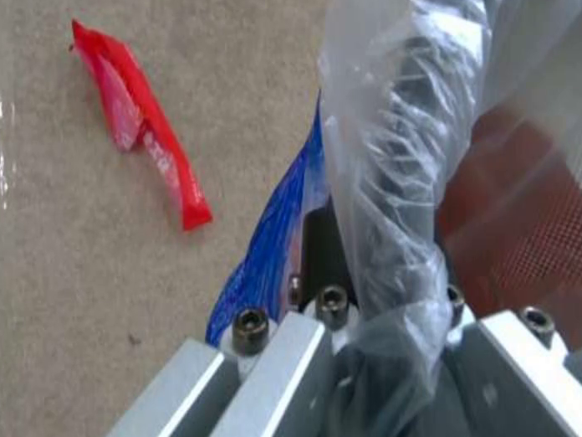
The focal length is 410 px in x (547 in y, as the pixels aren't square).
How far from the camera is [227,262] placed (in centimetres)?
49.0

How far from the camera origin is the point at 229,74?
0.589m

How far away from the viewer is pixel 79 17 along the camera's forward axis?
536 millimetres

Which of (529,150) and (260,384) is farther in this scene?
(529,150)

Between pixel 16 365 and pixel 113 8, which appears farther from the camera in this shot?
pixel 113 8

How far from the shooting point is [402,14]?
3.75 inches

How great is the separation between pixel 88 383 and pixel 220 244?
0.169 meters

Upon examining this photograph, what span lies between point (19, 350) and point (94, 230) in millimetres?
106

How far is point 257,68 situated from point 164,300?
0.295 m

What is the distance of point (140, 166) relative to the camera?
494 mm

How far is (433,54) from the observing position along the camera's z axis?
94mm

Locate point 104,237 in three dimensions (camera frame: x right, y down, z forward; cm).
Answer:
(-19.6, 1.5, 45.3)

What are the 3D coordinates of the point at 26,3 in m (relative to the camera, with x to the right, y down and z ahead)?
(-0.319, -0.195, 0.517)

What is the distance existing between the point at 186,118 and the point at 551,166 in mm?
444

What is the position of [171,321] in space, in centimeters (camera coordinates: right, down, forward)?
(-12.3, 8.1, 44.5)

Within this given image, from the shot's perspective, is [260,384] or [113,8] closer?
[260,384]

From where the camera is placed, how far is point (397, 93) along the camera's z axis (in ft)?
0.312

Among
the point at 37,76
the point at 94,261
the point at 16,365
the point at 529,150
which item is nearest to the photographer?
the point at 529,150

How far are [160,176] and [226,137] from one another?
0.312 feet

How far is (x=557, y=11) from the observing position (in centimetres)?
11.0

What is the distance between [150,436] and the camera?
0.068m

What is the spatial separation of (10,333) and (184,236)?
0.171 metres

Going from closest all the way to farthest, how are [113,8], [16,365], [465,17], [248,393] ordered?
[248,393] < [465,17] < [16,365] < [113,8]
